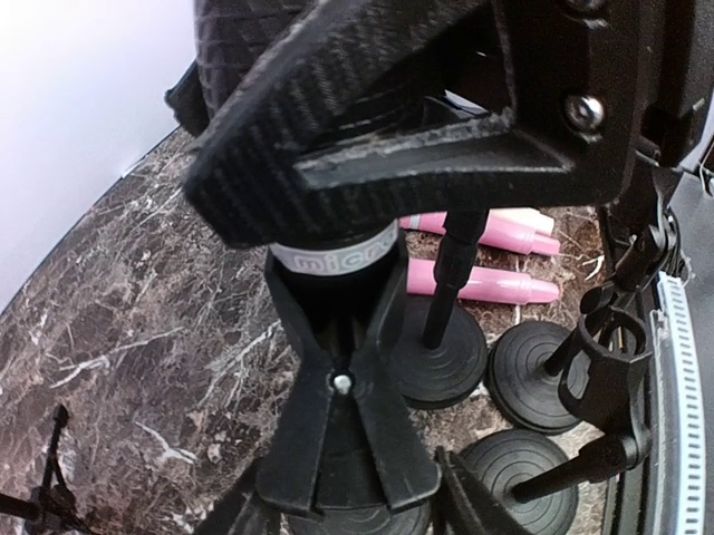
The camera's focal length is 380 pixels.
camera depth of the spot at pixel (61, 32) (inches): 14.0
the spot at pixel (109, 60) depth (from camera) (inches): 18.0
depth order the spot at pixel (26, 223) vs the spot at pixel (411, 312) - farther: spot at pixel (26, 223)
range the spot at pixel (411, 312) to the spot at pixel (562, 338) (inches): 5.8
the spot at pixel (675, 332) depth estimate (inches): 12.7
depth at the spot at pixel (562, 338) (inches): 12.4
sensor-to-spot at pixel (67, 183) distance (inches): 18.1
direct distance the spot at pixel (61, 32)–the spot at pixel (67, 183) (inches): 8.9
